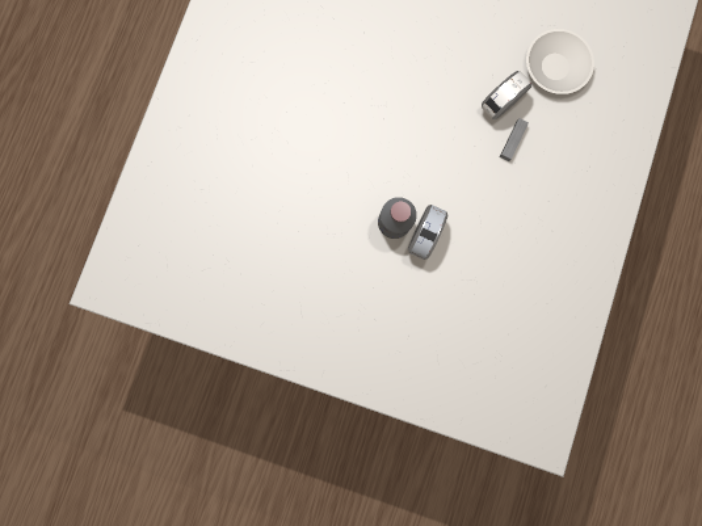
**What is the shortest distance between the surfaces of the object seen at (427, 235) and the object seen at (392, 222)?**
1 cm.

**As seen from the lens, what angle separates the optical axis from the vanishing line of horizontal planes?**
85°.

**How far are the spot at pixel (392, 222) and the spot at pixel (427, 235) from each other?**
6 cm.

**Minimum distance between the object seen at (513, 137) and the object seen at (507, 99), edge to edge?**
2 cm.

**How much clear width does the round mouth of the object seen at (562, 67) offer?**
11 cm.

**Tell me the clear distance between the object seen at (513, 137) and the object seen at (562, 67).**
6 cm.

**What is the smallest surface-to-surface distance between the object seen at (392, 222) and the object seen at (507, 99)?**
20 cm.

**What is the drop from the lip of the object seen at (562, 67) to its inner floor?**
3 cm.

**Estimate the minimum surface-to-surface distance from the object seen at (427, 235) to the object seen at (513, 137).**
14 cm.

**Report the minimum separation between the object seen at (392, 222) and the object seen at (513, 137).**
18 cm.

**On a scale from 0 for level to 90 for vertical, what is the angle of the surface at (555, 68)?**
0°.

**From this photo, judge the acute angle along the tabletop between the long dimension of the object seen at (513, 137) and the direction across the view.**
63°.

